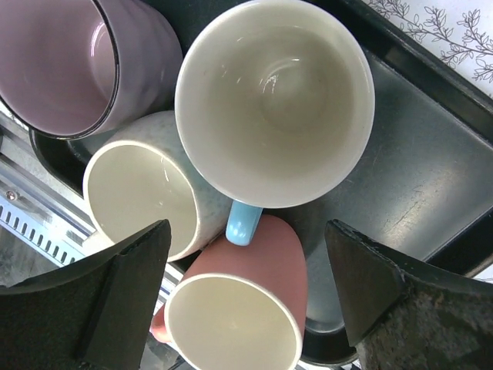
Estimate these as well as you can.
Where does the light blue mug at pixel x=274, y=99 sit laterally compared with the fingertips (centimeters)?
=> Right 1.8 cm.
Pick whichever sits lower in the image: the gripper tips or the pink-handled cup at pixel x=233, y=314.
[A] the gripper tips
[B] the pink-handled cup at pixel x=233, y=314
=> B
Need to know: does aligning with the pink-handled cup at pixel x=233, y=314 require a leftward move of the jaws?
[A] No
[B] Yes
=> B
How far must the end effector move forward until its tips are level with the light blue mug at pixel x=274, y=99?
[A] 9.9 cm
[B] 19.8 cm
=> A
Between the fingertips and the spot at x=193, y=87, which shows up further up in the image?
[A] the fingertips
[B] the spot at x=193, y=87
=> B
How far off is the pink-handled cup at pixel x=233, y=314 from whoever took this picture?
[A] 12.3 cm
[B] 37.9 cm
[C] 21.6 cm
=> C
